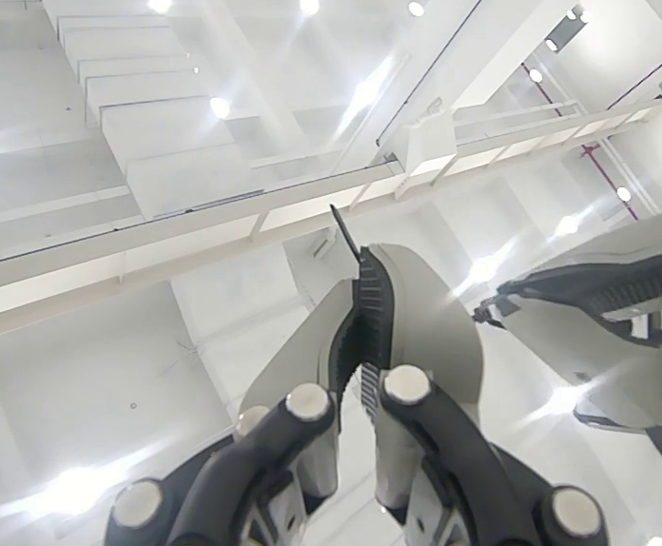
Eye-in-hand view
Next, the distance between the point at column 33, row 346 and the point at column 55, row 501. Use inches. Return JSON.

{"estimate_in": 58.1}

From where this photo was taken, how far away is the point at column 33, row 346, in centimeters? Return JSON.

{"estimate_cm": 443.0}

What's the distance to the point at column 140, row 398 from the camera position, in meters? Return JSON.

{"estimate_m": 4.642}

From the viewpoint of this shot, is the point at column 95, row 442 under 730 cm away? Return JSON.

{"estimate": true}

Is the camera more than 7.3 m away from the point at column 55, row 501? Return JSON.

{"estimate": false}

